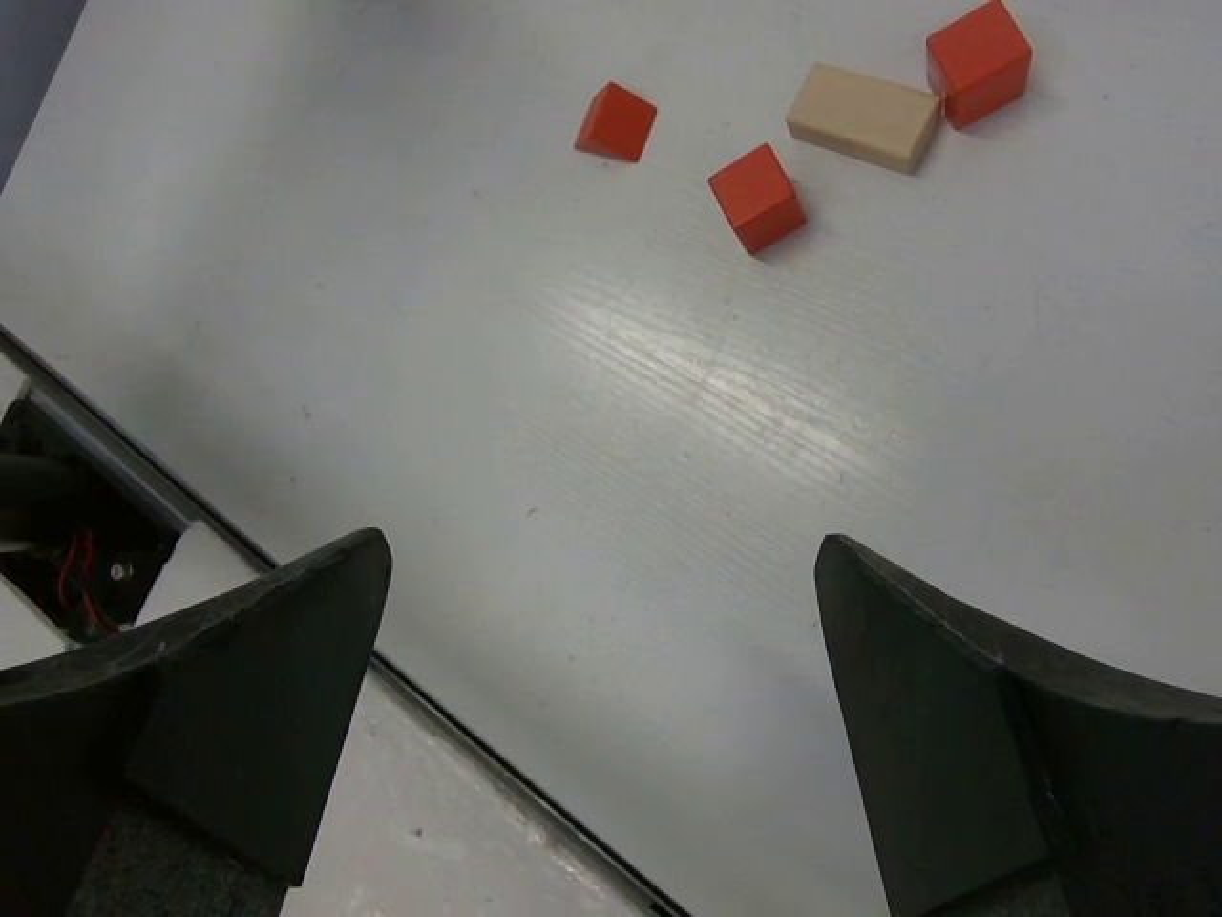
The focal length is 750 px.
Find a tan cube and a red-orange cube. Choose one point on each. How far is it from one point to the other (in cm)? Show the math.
Tan cube: pixel (871, 119), depth ≈ 31.5 cm
Red-orange cube: pixel (757, 195), depth ≈ 31.5 cm
Gap across the image ≈ 5.9 cm
Depth gap = 31.5 − 31.5 = 0.0 cm
Total distance = √(gap across the image² + depth gap²) = √(5.9² + 0.0²) = 5.9 cm
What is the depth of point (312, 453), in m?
0.430
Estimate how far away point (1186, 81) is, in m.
0.285
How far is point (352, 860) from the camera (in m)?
0.380
